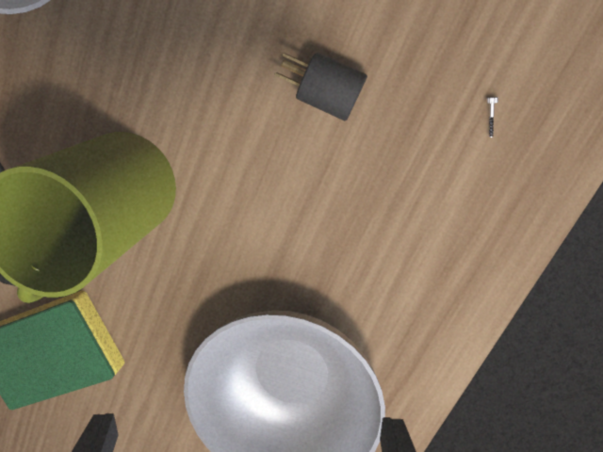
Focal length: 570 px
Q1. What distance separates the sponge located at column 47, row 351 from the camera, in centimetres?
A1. Roughly 45.1 centimetres.

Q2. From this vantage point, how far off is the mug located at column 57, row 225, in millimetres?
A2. The depth is 385 millimetres.

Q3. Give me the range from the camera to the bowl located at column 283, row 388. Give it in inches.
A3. 17.8 inches, roughly.

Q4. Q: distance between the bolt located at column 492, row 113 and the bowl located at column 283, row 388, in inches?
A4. They're about 10.2 inches apart.

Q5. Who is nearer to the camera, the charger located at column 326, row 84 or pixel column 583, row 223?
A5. The charger located at column 326, row 84 is nearer the lens.

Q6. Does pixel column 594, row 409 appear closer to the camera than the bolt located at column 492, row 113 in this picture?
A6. Nope.

